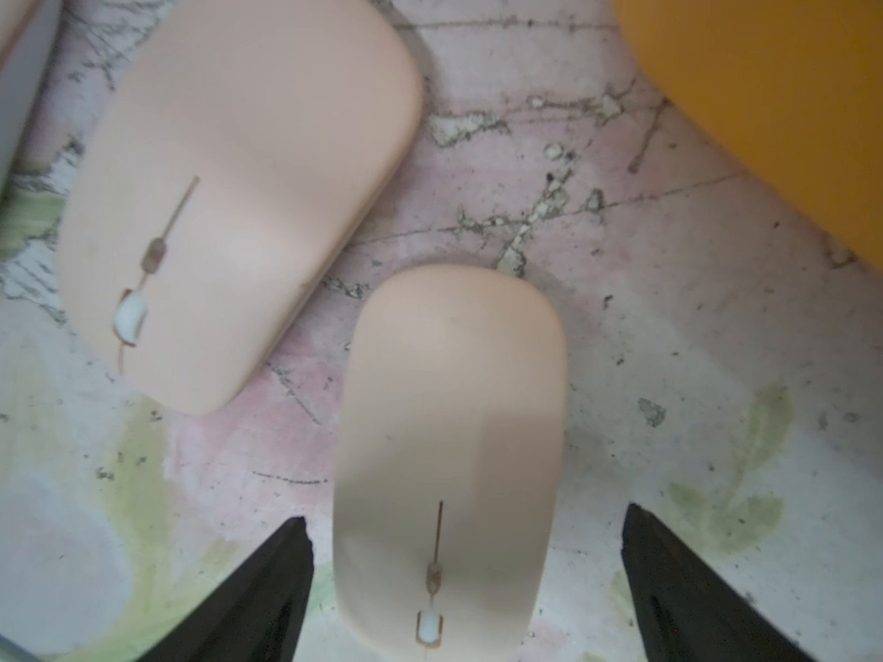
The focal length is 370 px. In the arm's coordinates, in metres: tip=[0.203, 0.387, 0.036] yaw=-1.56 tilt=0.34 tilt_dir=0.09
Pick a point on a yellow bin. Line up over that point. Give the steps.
Yellow bin: at (847, 95)
Going straight down, the gripper lands at: (466, 536)
Gap right in the picture ≈ 0.092 m
Gap up in the picture ≈ 0.104 m
Picture right, in the arm's axes = (cos(yaw), sin(yaw)) = (cos(-1.56), sin(-1.56)) = (0.011, -1.000)
Picture up, in the arm's axes = (-sin(yaw), cos(yaw)) = (1.000, 0.011)
Move = gap right * picture right + gap up * picture up = 0.092 * (0.011, -1.000) + 0.104 * (1.000, 0.011) = (0.105, -0.091) m
Goal = tip + move = (0.203, 0.387) + (0.105, -0.091) = (0.308, 0.296) m
Length of the move = sqrt(0.105^2 + (-0.091)^2) = 0.139 m
Lined up before the move (within 0.02 m)? 0.139 >= 0.02, so no
